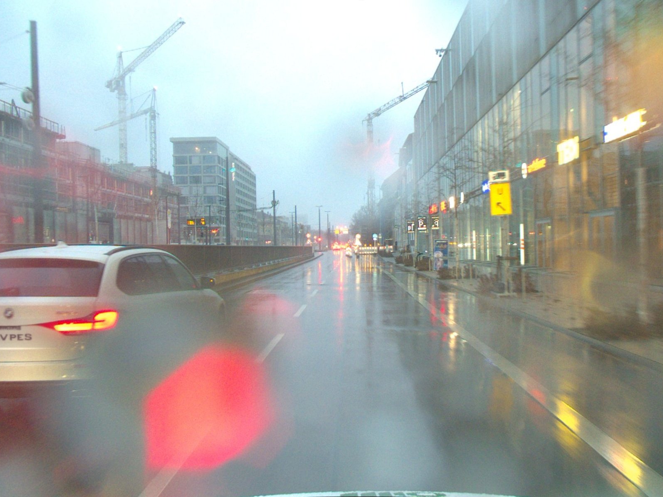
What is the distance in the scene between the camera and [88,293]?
16.3 feet

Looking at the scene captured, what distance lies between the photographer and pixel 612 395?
6717 mm

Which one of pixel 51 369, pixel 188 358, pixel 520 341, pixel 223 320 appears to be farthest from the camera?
pixel 520 341

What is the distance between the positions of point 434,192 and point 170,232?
33.4 meters

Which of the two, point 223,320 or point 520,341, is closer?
point 223,320

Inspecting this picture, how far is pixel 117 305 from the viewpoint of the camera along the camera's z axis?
536 centimetres

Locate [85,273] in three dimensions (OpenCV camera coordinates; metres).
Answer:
(-1.88, 0.19, 5.22)

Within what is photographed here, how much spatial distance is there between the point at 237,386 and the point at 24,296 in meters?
2.99

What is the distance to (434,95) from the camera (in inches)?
759

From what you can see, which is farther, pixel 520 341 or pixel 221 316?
pixel 520 341

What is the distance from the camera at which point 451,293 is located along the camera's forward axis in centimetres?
1960

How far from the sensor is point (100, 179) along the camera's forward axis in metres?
31.4

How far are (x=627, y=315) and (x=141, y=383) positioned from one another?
8.66 metres

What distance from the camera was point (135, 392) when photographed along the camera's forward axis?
541cm

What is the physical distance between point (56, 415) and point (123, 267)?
1.21 m

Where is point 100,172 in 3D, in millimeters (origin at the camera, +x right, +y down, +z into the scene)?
(-10626, -3354, 31186)

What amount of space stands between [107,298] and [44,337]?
1.71 feet

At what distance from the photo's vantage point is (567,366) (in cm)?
1864

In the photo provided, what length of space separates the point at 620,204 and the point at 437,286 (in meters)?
6.60

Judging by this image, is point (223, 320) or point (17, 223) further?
point (223, 320)

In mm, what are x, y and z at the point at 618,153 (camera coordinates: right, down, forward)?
(7726, -2440, 17679)

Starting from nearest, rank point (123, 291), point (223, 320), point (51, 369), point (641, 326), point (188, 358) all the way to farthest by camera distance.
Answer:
point (51, 369), point (123, 291), point (188, 358), point (223, 320), point (641, 326)

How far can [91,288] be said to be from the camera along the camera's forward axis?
5111 mm
